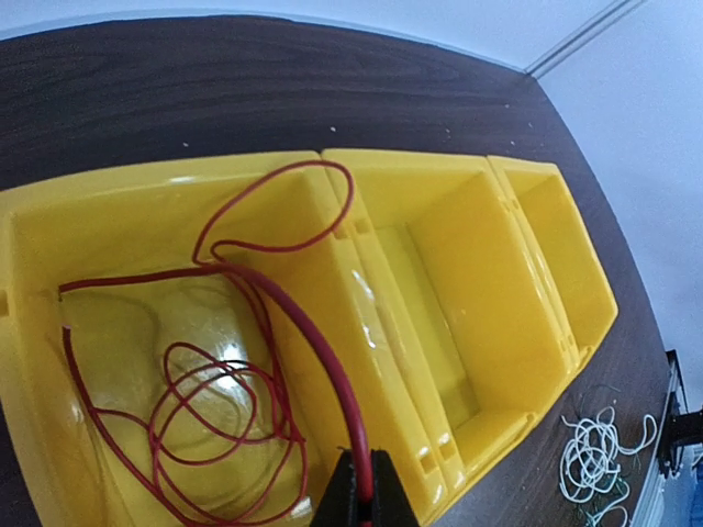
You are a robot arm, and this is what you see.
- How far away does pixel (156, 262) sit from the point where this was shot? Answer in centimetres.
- It's roughly 15.1 centimetres from the lens.
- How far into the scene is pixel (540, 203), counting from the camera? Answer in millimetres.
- Estimated at 297 millimetres.
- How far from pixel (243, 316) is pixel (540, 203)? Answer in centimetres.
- Close to 26.2 centimetres.
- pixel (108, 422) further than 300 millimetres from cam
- No
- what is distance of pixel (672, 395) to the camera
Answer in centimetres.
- 53.8 centimetres from the camera.
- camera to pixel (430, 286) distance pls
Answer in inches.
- It's 10.1 inches away.
